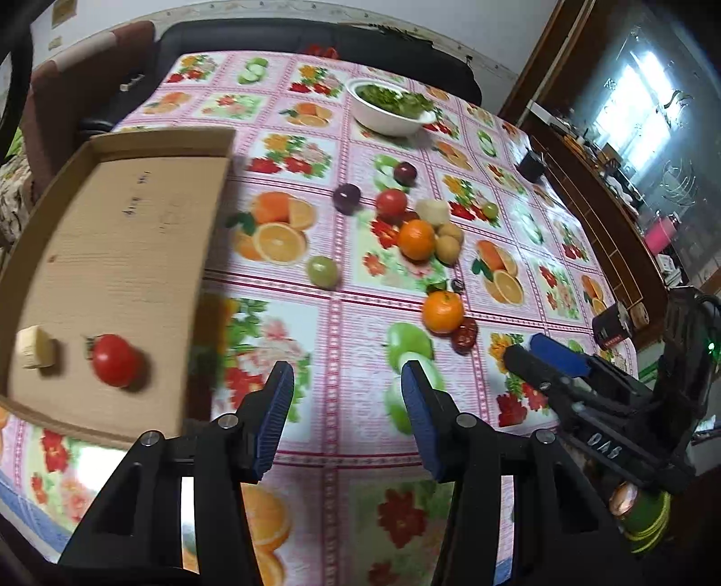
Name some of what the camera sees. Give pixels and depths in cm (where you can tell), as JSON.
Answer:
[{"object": "pale fruit chunk", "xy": [35, 354]}, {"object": "green fruit", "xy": [322, 271], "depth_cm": 20.3}, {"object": "dark red fruit", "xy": [465, 335], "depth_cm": 20.4}, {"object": "cardboard tray", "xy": [135, 253], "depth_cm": 17.6}, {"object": "red tomato", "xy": [115, 361], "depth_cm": 11.5}]

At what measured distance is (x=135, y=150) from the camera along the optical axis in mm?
221

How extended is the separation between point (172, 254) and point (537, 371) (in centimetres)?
26.9

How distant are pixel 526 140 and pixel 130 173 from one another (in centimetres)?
85.9

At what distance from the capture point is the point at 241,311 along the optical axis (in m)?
0.186

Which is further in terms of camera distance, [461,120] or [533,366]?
[461,120]

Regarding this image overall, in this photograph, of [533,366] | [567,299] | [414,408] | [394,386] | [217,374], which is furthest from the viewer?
[567,299]

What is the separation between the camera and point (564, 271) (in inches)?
13.04

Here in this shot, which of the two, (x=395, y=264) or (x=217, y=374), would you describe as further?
(x=395, y=264)

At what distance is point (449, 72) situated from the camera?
1.084 m

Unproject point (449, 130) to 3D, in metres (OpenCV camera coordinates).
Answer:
(0.202, -0.326, 0.451)

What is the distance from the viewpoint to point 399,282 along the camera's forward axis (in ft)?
0.773

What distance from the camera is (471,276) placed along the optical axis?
0.868 ft

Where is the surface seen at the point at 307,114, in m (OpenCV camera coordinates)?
(-0.059, -0.275, 0.355)

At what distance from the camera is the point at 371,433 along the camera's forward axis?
16.4 cm

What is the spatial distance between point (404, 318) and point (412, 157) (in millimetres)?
261

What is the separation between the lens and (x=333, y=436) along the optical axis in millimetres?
158

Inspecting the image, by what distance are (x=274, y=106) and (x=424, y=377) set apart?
43.3 centimetres
